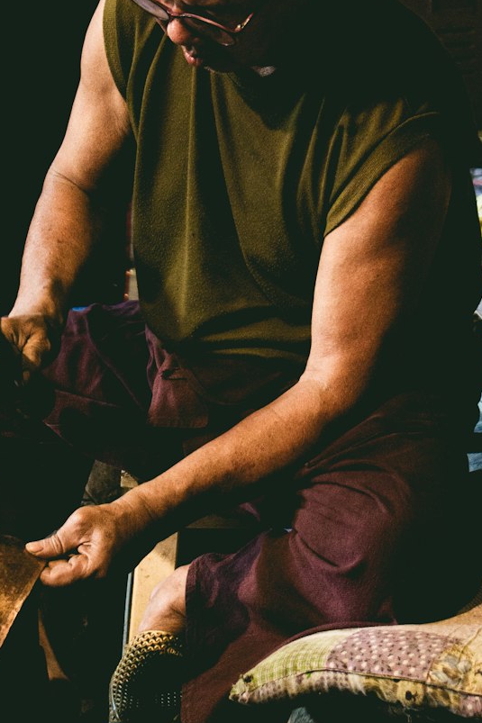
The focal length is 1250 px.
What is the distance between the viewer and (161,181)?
7.72 ft

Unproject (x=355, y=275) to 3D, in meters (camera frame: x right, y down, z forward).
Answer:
(0.19, -0.14, 2.06)

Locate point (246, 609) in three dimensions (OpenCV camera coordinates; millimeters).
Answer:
(8, 412, 2137)

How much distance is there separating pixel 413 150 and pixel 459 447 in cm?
54

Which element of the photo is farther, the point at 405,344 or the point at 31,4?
the point at 31,4

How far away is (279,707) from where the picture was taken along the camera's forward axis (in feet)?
6.76

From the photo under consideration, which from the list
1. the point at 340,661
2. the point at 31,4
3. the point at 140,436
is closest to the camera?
the point at 340,661

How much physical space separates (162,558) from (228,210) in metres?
0.68

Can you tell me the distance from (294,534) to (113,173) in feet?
2.97

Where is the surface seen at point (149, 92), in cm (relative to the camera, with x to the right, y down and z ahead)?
(-17, -51, 232)

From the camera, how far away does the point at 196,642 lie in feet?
7.09

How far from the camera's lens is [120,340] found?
2.60 metres

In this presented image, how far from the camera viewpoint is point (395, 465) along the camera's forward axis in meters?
2.14

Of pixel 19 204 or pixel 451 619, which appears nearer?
pixel 451 619

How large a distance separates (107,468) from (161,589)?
17.8 inches

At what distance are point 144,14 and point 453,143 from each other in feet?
2.07

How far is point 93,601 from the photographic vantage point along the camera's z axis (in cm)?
250

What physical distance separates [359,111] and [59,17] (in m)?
4.38

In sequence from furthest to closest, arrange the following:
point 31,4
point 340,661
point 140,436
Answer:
point 31,4
point 140,436
point 340,661

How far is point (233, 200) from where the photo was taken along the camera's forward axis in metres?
2.27

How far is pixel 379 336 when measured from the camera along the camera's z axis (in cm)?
209

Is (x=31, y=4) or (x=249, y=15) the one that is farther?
(x=31, y=4)

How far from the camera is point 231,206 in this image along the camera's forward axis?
7.56 ft
